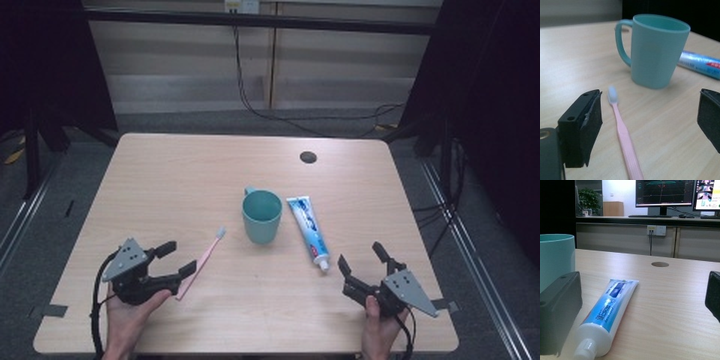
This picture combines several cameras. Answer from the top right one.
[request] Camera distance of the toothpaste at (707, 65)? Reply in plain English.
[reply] Approximately 0.327 m.
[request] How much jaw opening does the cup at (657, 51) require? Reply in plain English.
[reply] Approximately 0.110 m.
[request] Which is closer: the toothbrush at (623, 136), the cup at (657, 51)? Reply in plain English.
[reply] The toothbrush, it seems.
